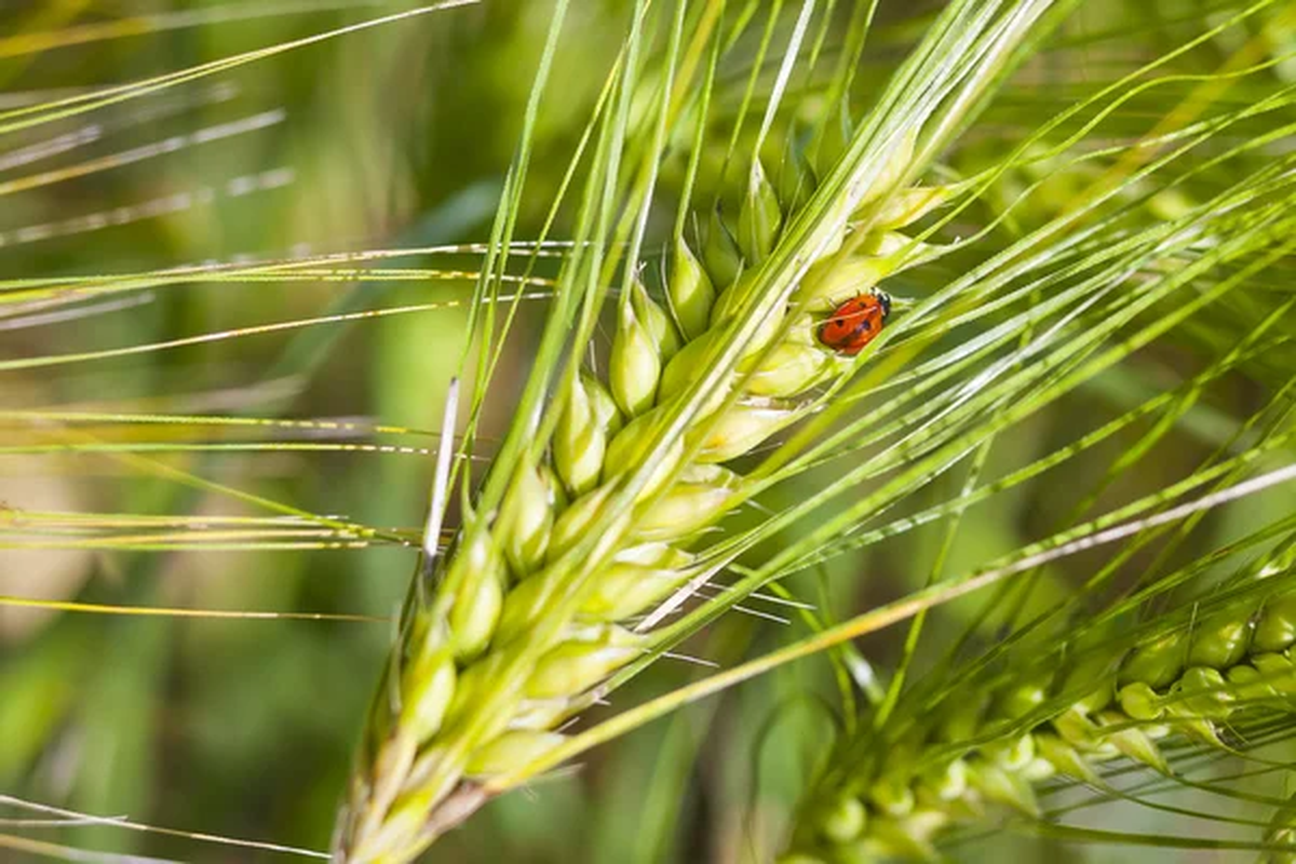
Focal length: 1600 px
At full length, the unripe green seed at (474, 595) measures close to 10 mm.
The physical width of the unripe green seed at (474, 595) comes out to 4 mm.
